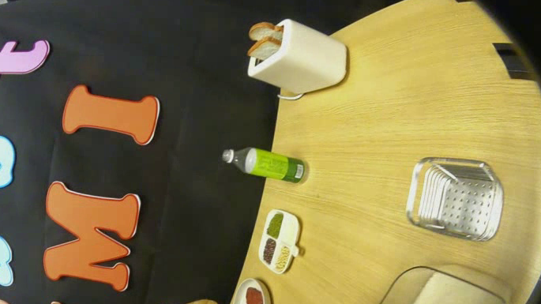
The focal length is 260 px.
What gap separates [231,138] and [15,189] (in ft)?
2.31

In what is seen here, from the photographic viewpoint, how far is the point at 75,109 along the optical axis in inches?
21.73

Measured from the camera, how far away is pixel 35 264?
45.1 cm

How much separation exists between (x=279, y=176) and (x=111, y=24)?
0.73 metres

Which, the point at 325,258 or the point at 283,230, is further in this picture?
the point at 283,230

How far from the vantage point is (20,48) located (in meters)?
0.46

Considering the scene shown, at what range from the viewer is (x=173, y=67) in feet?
2.26

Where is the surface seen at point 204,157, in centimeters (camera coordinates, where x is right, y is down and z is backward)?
(-19.3, 1.8, -72.8)

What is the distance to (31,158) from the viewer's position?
1.587ft

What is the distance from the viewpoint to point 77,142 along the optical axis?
55.3 cm

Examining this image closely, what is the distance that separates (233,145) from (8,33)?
95.3 cm

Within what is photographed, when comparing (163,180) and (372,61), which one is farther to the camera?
(163,180)

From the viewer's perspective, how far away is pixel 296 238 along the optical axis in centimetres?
55.6

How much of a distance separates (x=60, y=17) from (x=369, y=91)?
931 millimetres

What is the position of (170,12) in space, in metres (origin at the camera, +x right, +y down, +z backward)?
(-0.269, -0.552, -0.686)

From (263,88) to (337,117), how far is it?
356 mm

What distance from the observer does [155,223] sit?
25.86 inches

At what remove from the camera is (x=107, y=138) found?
599 mm

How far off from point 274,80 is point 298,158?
0.23m

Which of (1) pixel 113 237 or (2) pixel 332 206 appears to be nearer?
(2) pixel 332 206

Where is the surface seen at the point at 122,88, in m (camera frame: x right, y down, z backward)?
(-0.405, -0.230, -0.619)
